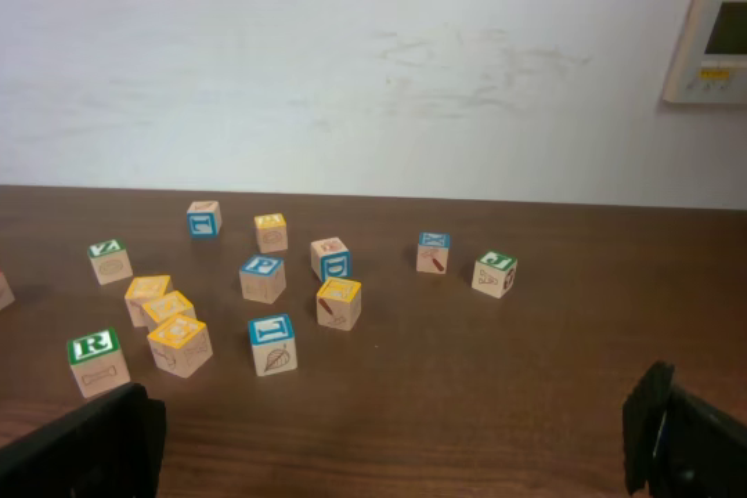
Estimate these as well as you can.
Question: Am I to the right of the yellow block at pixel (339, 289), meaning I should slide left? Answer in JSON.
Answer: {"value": true}

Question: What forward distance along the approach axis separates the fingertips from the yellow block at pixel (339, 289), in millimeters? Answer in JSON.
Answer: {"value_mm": 255}

